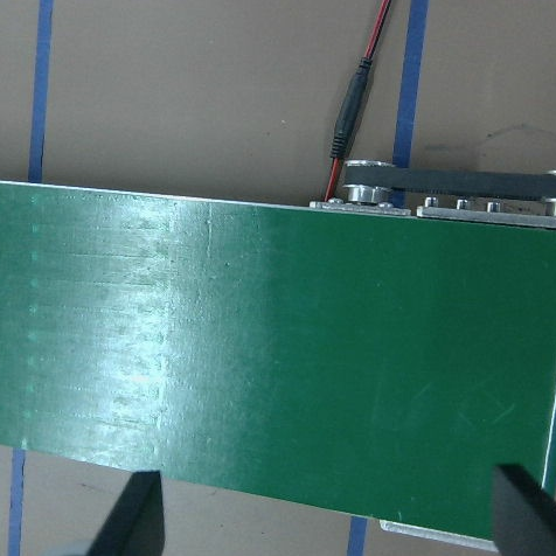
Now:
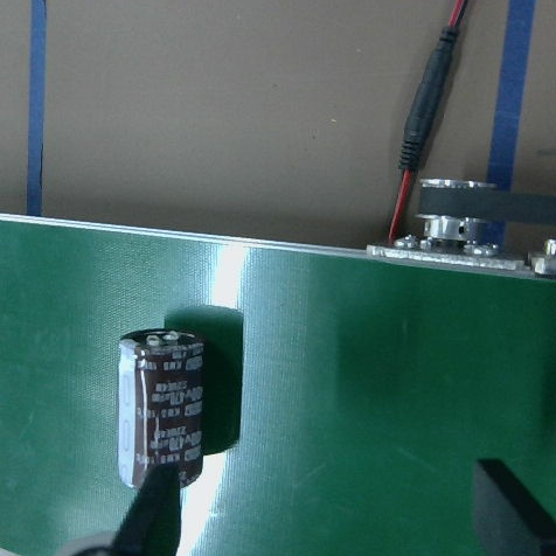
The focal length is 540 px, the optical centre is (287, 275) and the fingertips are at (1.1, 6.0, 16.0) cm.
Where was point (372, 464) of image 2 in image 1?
[306, 373]
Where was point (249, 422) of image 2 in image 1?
[208, 341]
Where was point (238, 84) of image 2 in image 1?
[210, 92]
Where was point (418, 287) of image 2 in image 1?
[343, 229]
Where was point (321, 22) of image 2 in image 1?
[274, 49]
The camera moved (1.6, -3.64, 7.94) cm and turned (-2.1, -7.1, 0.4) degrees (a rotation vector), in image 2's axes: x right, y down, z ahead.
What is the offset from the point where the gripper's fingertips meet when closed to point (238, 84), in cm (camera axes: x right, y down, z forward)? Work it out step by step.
Same point in image 1: (210, 92)
Lens distortion: small
Without the rotation = (210, 92) rotated by (2.1, 7.1, -0.4) degrees = (276, 72)
Disparity in x = 276 - 238 = 38 px
Pixels from centre = 276 - 287 = -11 px
Depth = (focal length * move right - pixels from centre * move ahead) / disparity = (540 * 1.6 - (-11) * 7.94) / 38 = (864 - (-87.34)) / 38 = 951.34 / 38 = 25.0 cm
Right of the camera = (x - centre x) * depth / focal length = (238 - 287) * 25.0 / 540 = -2.3 cm
Down from the camera = (y - centre y) * depth / focal length = (84 - 275) * 25.0 / 540 = -8.8 cm
From the fingertips = (right, down, depth) - fingertips = (-2.3, -8.8, 25.0) - (1.1, 6.0, 16.0) = (-3.4, -14.8, 9.0) cm
Is that point where the fingertips would close? no
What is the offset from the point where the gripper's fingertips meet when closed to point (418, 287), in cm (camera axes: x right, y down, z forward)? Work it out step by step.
Same point in image 1: (343, 229)
Lens distortion: small
Without the rotation = (343, 229) rotated by (2.1, 7.1, -0.4) degrees = (412, 207)
Disparity in y = 207 - 287 = -80 px
Pixels from centre = 207 - 275 = -68 px
Depth = (focal length * move down - pixels from centre * move ahead) / disparity = (540 * (-3.64) - (-68) * 7.94) / (-80) = (-1965.6 - (-539.92)) / (-80) = -1425.68 / (-80) = 17.8 cm
Right of the camera = (x - centre x) * depth / focal length = (418 - 287) * 17.8 / 540 = 4.3 cm
Down from the camera = (y - centre y) * depth / focal length = (287 - 275) * 17.8 / 540 = 0.4 cm
From the fingertips = (right, down, depth) - fingertips = (4.3, 0.4, 17.8) - (1.1, 6.0, 16.0) = (3.2, -5.6, 1.8) cm
Is that point where the fingertips would close? no
